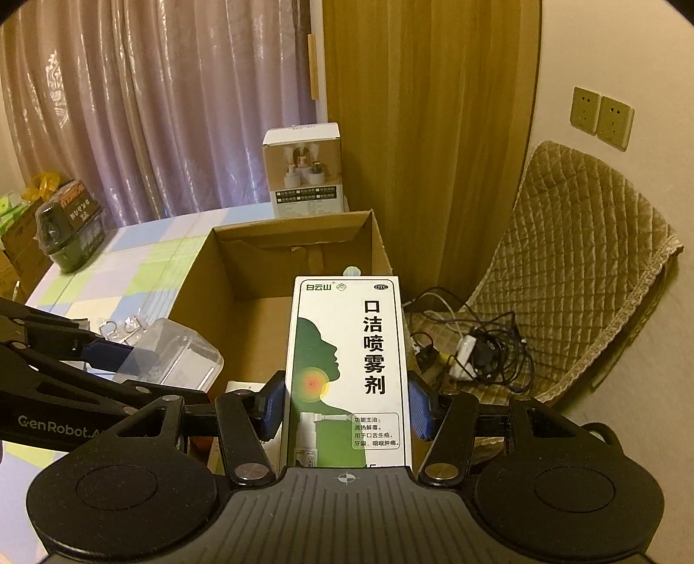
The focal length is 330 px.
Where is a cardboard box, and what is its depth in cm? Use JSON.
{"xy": [302, 155], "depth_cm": 51.0}
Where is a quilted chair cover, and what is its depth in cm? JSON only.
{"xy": [584, 253], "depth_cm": 48.2}
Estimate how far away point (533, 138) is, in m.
0.646
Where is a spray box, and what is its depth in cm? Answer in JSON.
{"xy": [345, 404], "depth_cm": 12.3}
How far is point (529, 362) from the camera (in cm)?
66.0
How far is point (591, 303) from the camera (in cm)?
46.2
